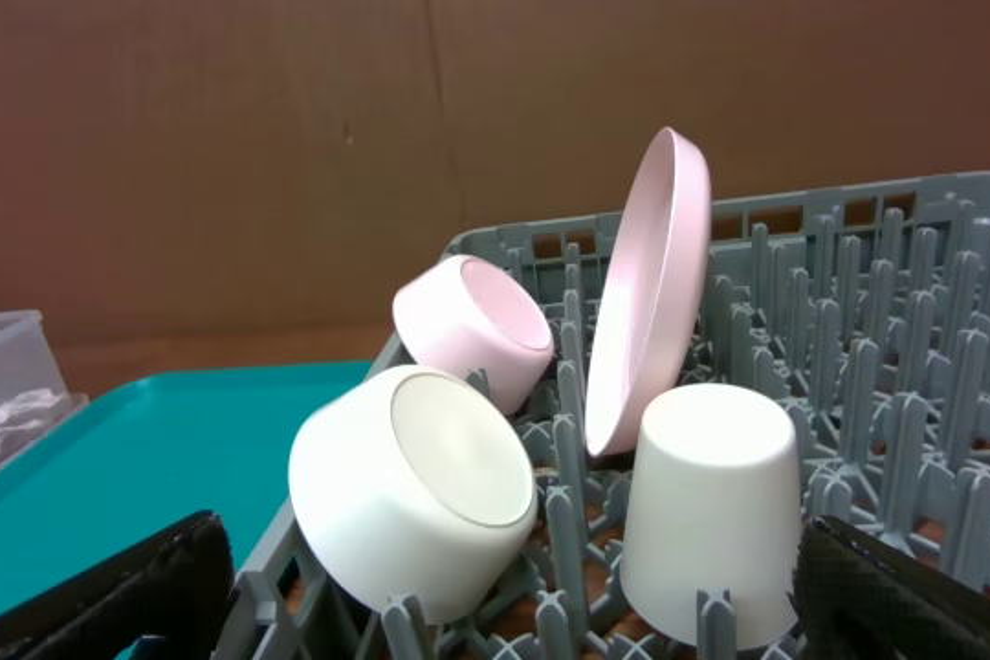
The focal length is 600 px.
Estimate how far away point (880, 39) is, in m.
0.488
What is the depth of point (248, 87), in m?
0.580
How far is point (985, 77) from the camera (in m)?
0.489
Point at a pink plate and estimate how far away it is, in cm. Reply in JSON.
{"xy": [653, 356], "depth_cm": 25.8}
